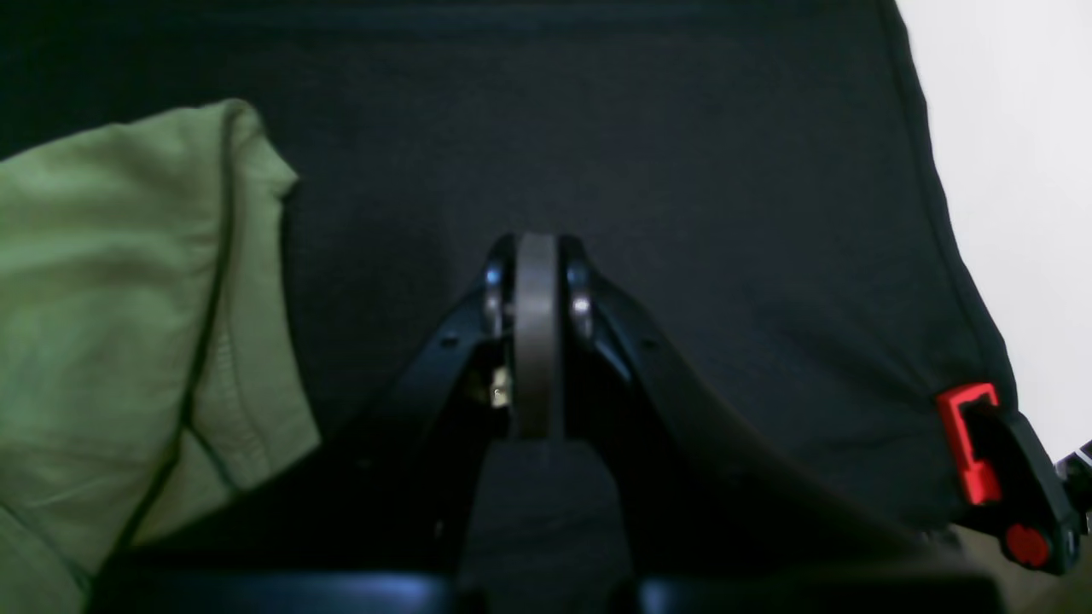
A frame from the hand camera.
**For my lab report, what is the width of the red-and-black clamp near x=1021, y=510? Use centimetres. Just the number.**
4.0

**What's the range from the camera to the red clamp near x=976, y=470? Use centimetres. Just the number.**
22.0

